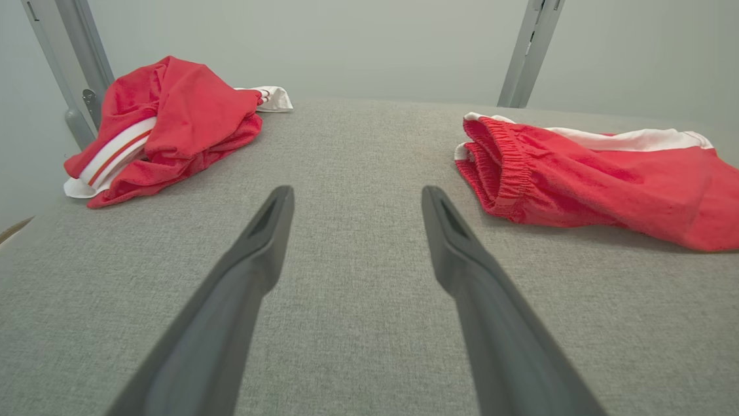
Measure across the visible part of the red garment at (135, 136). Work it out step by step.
Real size ≈ 17.4 cm
Opposite edges: (66, 171), (232, 88)
Size in the image = √((232 - 66)² + (171 - 88)²) = 186 px
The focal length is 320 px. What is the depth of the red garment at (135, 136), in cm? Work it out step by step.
Depth = focal length · real size / size in the image = 320 · 17.4 / 186 = 29.9 cm
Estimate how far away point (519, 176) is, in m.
0.230
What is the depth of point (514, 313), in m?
0.063
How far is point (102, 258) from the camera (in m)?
0.231
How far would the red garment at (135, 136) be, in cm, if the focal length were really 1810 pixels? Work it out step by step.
Depth = focal length · real size / size in the image = 1810 · 17.4 / 186 = 169.3 cm
